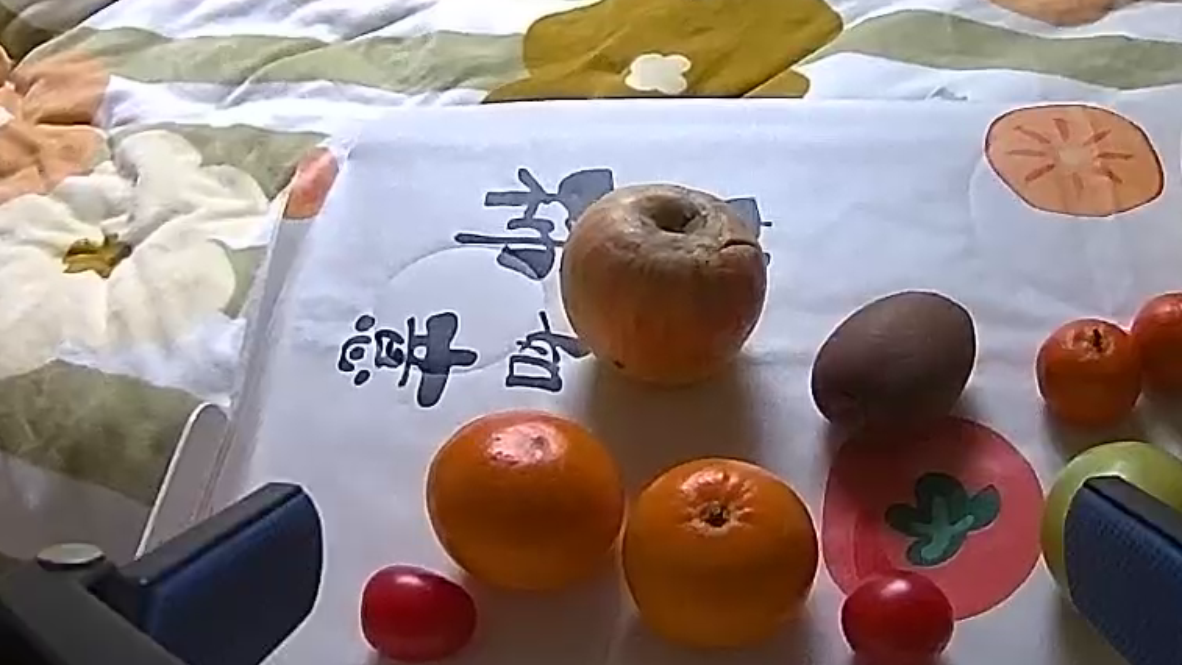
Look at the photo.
From the camera's view, to reach the kiwi, which way must the wrinkled apple travel horizontally? Answer: Right.
Does the kiwi measure less than 30 millimeters in width? Reply YES or NO. Answer: NO.
Does the wrinkled apple come in narrower than 38 millimeters? Reply YES or NO. Answer: NO.
